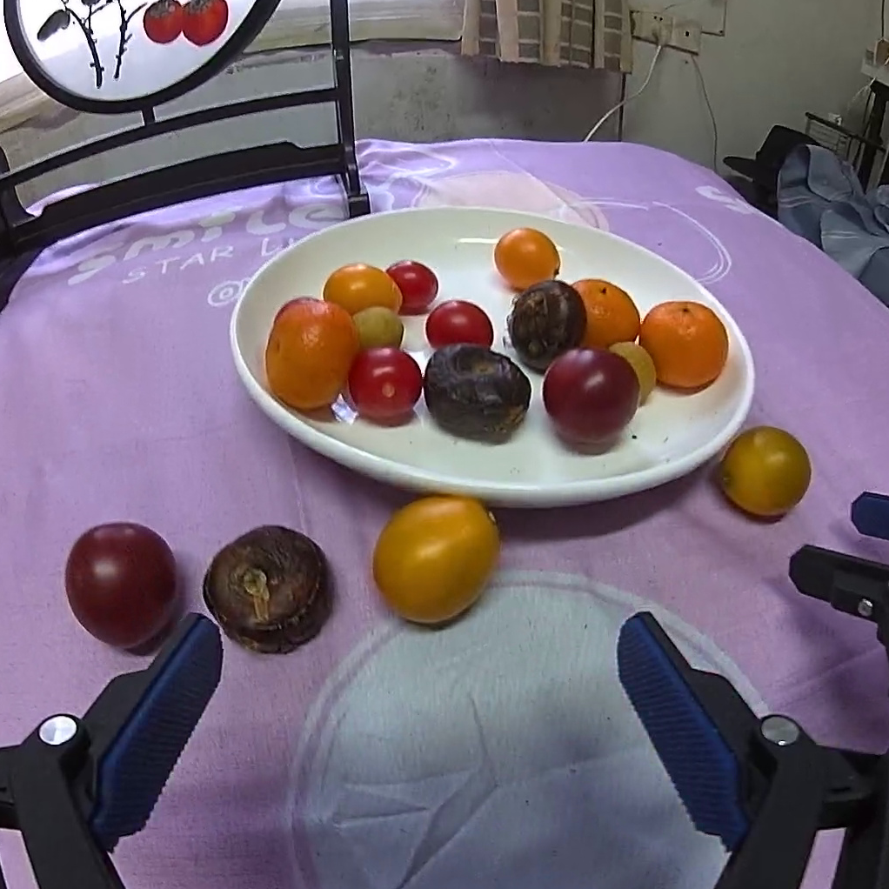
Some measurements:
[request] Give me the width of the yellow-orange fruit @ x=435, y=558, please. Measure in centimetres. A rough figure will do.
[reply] roughly 4 cm
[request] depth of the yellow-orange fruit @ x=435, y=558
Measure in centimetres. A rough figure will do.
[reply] 15 cm from the camera.
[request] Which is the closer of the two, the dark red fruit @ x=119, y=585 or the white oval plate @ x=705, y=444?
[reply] Going with the dark red fruit.
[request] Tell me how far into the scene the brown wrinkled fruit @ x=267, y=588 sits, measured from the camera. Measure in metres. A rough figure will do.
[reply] Roughly 0.16 m from the viewpoint.
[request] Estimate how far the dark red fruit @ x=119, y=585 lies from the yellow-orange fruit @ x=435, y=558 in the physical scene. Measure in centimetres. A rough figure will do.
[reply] That's roughly 10 cm.
